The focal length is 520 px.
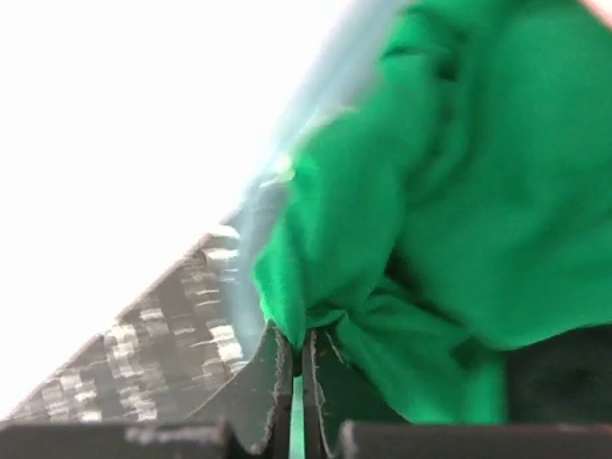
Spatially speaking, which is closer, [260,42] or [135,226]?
[260,42]

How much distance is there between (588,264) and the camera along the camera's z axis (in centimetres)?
15.2

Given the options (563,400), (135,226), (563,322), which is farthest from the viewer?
(135,226)

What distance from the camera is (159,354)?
47.2 cm

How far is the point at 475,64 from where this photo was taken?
0.174 meters

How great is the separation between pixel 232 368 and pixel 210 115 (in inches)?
8.34

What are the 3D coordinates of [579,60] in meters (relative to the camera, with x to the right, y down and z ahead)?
(0.082, -0.051, 0.159)

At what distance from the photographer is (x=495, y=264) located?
15.9 cm

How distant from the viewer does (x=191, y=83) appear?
24.0 centimetres

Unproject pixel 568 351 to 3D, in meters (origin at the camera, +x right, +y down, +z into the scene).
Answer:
(0.090, 0.042, 0.175)

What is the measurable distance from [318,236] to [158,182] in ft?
0.622

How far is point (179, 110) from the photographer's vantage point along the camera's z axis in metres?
0.254

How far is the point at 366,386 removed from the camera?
0.306 feet

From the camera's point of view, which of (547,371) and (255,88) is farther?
(255,88)

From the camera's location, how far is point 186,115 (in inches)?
10.21

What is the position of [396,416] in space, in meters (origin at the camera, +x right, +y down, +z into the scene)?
(0.014, 0.029, 0.078)

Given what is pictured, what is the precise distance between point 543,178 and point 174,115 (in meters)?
0.172

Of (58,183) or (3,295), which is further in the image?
(3,295)

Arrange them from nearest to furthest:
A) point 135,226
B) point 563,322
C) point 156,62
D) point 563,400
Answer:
point 563,322, point 563,400, point 156,62, point 135,226

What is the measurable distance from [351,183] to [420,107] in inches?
1.49

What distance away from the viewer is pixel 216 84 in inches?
9.72

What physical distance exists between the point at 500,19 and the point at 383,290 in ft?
0.313

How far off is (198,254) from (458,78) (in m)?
0.287
